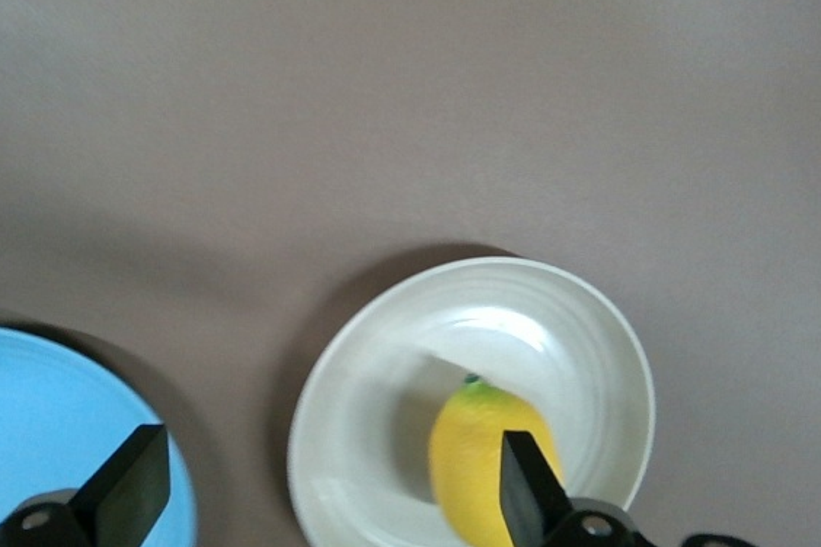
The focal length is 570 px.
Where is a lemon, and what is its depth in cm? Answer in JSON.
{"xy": [465, 444], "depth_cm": 25.5}
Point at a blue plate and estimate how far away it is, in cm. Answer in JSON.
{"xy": [12, 418], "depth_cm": 26.0}
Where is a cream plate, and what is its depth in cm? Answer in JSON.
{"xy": [520, 323], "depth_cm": 30.4}
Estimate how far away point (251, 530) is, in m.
0.30
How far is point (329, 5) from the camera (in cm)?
26.8
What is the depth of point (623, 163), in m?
0.31
